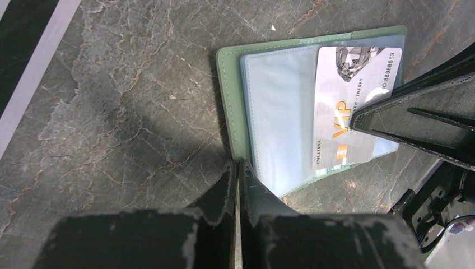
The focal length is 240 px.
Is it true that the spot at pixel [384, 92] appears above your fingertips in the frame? Yes.
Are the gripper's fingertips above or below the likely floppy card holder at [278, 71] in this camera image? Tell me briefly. In the camera image, the gripper's fingertips are below the likely floppy card holder at [278, 71].
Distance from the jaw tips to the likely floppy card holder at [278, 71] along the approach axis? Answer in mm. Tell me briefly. 41 mm or so.
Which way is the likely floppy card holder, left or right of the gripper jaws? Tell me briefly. The likely floppy card holder? right.
